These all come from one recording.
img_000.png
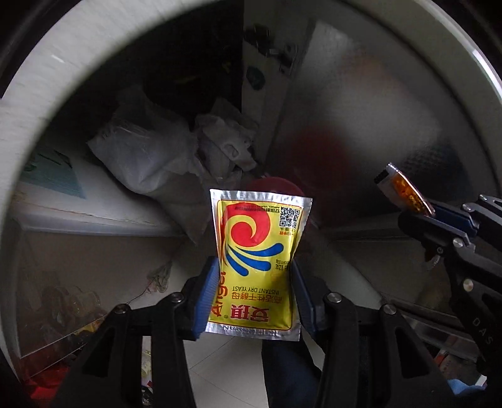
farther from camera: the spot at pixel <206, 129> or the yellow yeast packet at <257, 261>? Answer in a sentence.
The spot at pixel <206, 129> is farther.
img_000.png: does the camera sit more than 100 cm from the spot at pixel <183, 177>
no
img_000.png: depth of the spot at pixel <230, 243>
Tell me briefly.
Roughly 11.3 cm from the viewpoint.
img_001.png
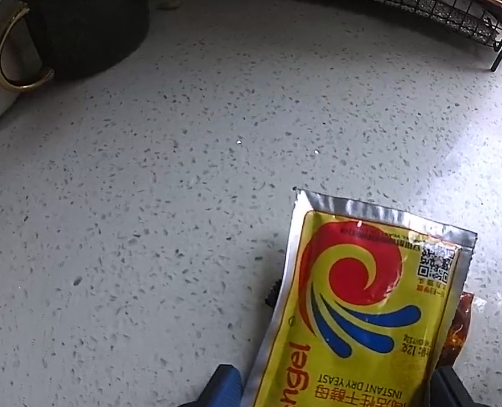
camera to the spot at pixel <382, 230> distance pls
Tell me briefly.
Maybe 11.7 cm.
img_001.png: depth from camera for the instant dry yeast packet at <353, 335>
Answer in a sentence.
I'd estimate 10.6 cm.
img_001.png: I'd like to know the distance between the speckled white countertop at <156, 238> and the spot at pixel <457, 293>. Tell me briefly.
Roughly 12.3 cm.
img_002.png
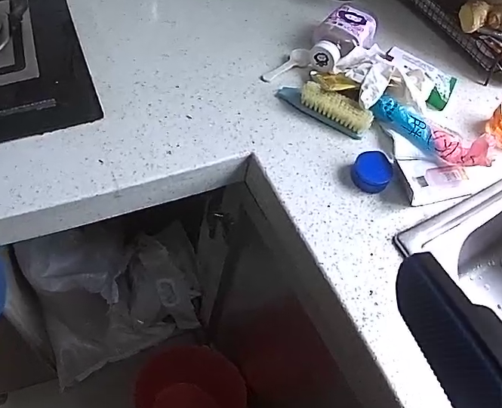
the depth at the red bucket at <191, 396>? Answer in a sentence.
I'd estimate 100.5 cm.
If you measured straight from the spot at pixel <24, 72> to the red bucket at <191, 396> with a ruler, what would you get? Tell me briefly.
roughly 80.5 cm
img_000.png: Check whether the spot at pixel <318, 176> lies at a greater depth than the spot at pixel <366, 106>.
yes
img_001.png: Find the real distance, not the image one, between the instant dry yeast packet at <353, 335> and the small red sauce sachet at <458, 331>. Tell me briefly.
Roughly 4.3 cm.
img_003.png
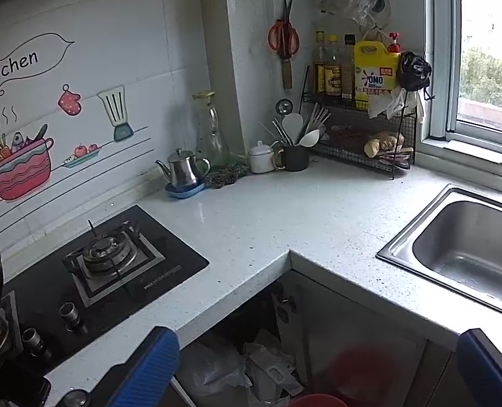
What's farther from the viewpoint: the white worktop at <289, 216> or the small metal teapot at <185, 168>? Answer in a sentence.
It's the small metal teapot.
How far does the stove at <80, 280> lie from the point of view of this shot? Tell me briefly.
Around 67.1 cm.
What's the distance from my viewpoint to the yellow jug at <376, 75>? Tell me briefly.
Close to 84.8 cm.
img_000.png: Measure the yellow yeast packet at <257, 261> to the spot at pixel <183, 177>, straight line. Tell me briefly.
Close to 38.6 cm.
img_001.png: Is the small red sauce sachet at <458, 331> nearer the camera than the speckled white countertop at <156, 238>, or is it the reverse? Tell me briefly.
The small red sauce sachet, it seems.
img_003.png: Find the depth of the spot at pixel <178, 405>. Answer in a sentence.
Its depth is about 63.6 cm.
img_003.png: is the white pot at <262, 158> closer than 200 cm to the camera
yes
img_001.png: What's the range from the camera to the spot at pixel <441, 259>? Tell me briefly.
Maybe 10.9 cm.
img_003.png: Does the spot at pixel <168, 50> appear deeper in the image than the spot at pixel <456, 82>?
yes
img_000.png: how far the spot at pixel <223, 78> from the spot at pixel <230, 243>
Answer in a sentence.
My estimate is 44.0 cm.
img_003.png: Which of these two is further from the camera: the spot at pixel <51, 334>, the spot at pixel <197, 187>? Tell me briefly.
The spot at pixel <197, 187>.
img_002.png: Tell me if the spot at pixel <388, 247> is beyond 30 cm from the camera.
yes
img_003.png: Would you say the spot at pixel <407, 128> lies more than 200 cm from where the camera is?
no
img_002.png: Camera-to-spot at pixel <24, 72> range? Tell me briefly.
About 49.6 cm.
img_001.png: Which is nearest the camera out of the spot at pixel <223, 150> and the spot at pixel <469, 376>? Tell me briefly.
Should be the spot at pixel <469, 376>.
